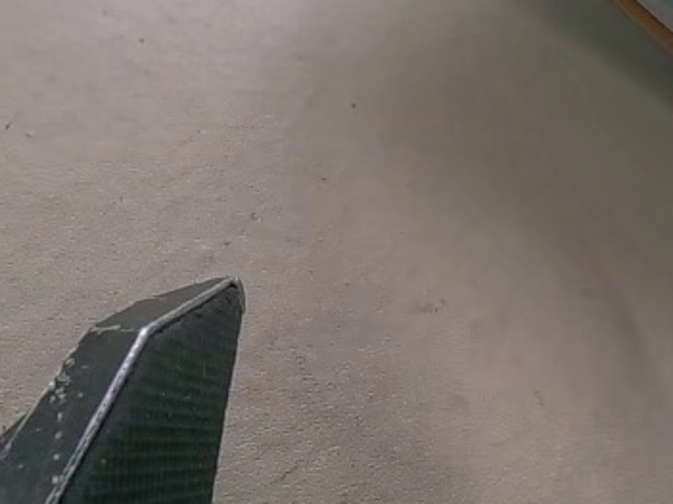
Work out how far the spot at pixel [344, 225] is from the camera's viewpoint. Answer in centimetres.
14.4 centimetres

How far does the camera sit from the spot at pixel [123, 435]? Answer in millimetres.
71 millimetres

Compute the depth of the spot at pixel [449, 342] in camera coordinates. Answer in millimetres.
136 millimetres

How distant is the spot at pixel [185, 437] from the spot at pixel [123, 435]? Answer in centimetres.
1.4 centimetres

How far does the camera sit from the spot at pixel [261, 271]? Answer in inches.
5.3 inches

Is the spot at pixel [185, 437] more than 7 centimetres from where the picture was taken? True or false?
true

